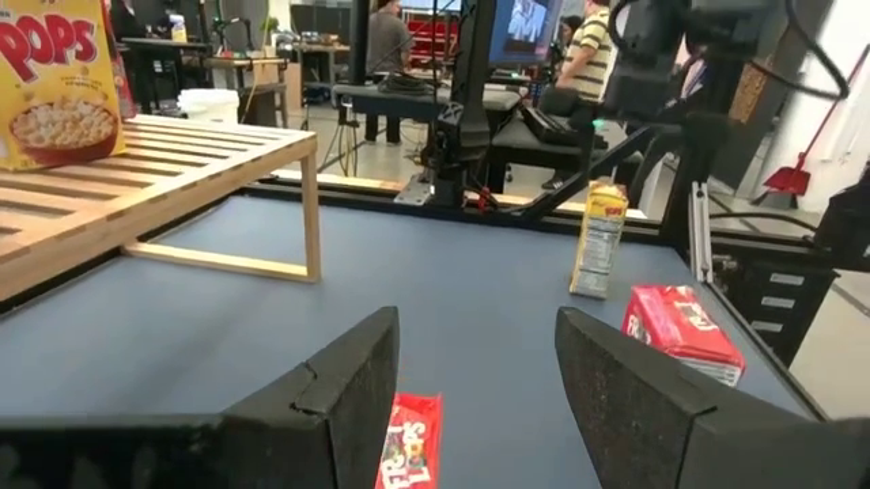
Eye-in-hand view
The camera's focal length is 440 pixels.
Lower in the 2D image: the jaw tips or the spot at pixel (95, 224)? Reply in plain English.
In the 2D image, the jaw tips appear lower than the spot at pixel (95, 224).

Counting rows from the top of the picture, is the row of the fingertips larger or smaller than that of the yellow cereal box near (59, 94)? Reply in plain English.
The row number is larger for the fingertips.

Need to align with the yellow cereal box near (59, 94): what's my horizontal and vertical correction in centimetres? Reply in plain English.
The end effector points straight at the yellow cereal box near (59, 94) after shifting 24.9 centimeters left and 5.3 centimeters up.

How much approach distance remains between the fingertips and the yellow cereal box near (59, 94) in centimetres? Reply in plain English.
Measured along the approach axis, the fingertips are short of the yellow cereal box near (59, 94) by 19.3 centimeters.

